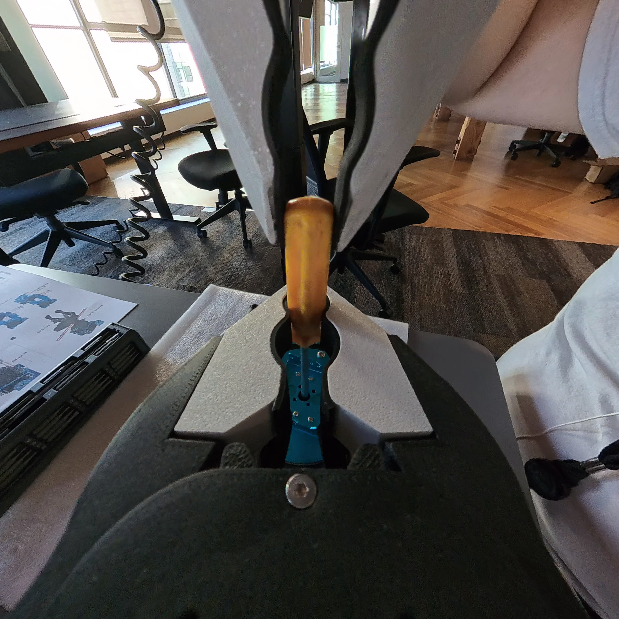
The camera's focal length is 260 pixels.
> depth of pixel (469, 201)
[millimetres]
2178 millimetres.
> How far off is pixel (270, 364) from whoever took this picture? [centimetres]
8.4 centimetres.
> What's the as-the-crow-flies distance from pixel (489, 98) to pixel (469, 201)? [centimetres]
234.6 centimetres.
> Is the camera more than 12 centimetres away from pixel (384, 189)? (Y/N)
N.
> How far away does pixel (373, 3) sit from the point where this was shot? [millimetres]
1096 millimetres.
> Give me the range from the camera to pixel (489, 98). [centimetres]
26.0 centimetres.
